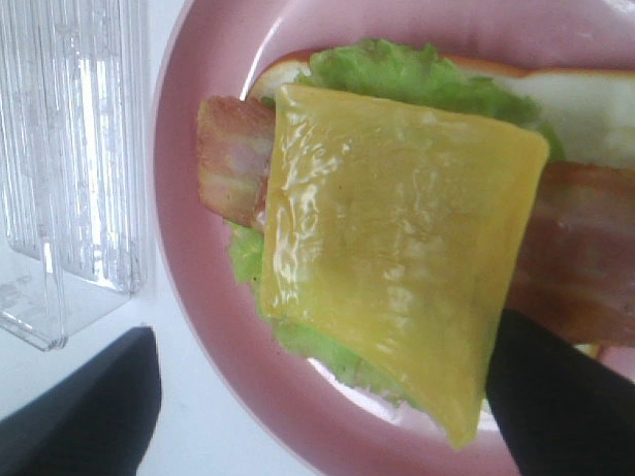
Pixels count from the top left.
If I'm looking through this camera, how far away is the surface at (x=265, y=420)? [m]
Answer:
0.205 m.
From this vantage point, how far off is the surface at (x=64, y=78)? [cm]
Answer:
The surface at (x=64, y=78) sits about 26.3 cm away.
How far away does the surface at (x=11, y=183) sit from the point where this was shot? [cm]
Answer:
Roughly 31.3 cm.
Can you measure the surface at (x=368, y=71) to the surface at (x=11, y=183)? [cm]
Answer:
I'd say 25.7 cm.
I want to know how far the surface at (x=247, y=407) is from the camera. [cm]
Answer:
20.6 cm from the camera.
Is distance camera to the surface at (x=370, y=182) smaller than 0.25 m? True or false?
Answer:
True
